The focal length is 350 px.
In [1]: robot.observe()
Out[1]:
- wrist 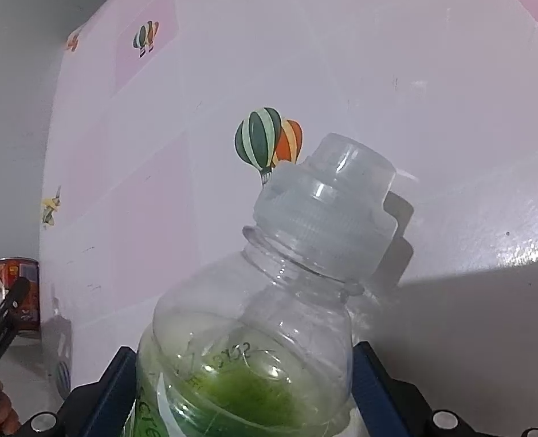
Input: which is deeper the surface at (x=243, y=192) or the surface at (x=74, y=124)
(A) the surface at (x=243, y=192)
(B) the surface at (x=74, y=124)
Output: (B) the surface at (x=74, y=124)
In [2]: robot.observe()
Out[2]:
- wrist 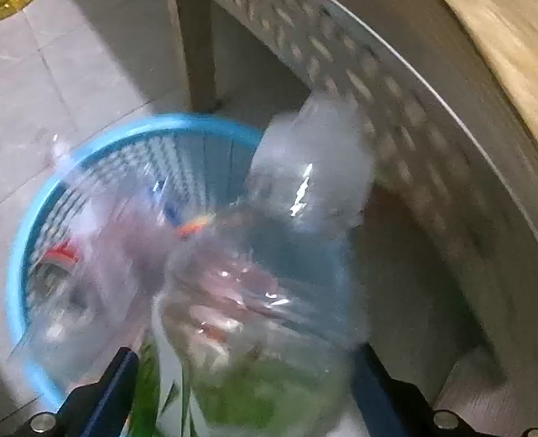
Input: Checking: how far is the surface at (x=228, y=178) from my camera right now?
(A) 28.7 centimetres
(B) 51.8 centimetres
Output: (A) 28.7 centimetres
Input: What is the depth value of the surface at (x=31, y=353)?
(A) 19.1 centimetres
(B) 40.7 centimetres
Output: (A) 19.1 centimetres
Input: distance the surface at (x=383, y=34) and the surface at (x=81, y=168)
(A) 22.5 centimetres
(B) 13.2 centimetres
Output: (A) 22.5 centimetres
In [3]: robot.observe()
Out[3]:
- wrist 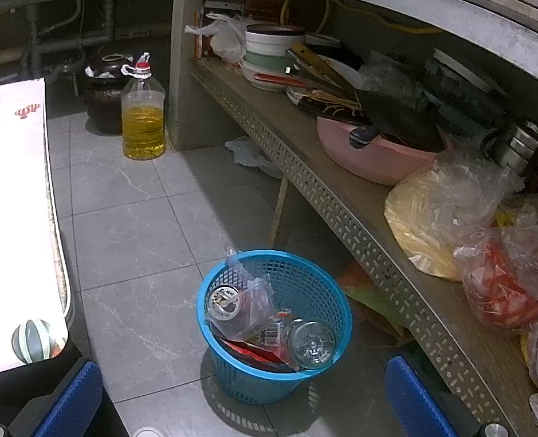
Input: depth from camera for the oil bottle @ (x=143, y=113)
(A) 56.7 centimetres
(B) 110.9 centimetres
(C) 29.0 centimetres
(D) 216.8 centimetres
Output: (B) 110.9 centimetres
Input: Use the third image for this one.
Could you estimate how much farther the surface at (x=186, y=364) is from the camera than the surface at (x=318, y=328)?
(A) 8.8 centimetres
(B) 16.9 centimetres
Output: (B) 16.9 centimetres
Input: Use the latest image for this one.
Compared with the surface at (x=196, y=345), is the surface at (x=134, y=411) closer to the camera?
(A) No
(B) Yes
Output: (B) Yes
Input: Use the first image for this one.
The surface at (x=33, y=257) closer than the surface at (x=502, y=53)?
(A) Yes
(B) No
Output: (B) No
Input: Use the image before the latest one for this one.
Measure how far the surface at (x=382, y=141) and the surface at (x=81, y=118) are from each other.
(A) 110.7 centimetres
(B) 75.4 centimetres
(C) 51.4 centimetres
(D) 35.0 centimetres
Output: (C) 51.4 centimetres
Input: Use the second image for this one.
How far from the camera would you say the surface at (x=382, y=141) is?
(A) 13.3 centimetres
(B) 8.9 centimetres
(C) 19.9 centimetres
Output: (A) 13.3 centimetres
